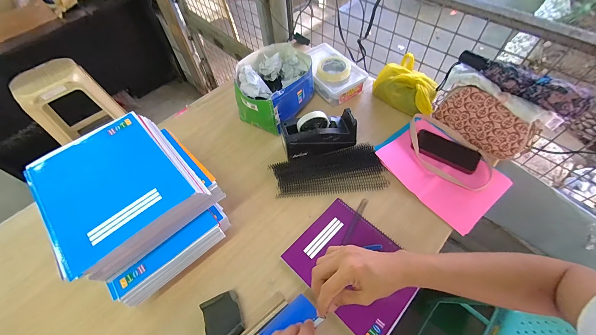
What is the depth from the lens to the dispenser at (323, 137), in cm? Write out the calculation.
Opposite edges: (283, 141), (357, 126)
True span across the line of sight ≈ 19.9 cm
Span in the image = √((357 − 283)² + (141 − 126)²) = 76 px
Focal length ≈ 260 px
Distance = focal length × true span ÷ span in the image = 260 × 19.9 ÷ 76 = 68.1 cm
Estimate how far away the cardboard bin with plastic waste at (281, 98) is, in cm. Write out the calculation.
Opposite edges: (275, 43), (275, 135)
True span across the line of sight ≈ 27.7 cm
Span in the image = 135 − 43 = 92 px
Distance = focal length × true span ÷ span in the image = 260 × 27.7 ÷ 92 = 78.3 cm
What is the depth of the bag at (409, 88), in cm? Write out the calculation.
Opposite edges: (377, 75), (433, 110)
True span across the line of sight ≈ 19.4 cm
Span in the image = √((433 − 377)² + (110 − 75)²) = 66 px
Distance = focal length × true span ÷ span in the image = 260 × 19.4 ÷ 66 = 76.4 cm
